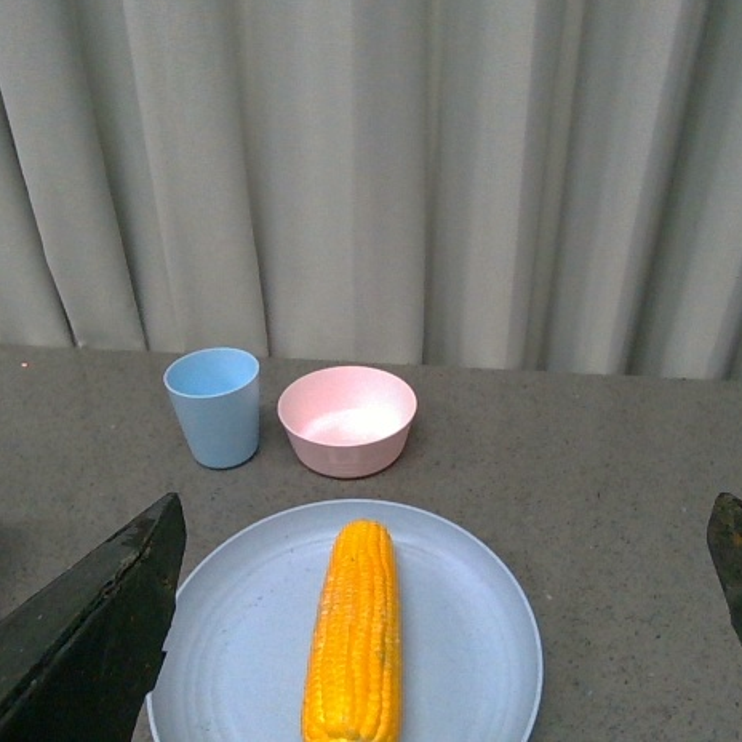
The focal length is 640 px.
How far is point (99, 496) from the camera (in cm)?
52.1
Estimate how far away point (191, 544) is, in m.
0.475
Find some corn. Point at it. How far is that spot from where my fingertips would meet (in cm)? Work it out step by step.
Where the fingertips would meet: pixel (431, 509), depth ~ 10.0 cm
Corn: pixel (354, 635), depth ~ 34.7 cm
Forward = object depth - fingertip depth = 34.7 - 10.0 = 24.7 cm
Right of the fingertips ~ -2.3 cm
Down from the fingertips ~ 12.5 cm
Straight-line distance = sqrt(forward**2 + right**2 + down**2) = sqrt(24.7**2 + (-2.3)**2 + 12.5**2) = 27.8 cm
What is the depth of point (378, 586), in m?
0.380
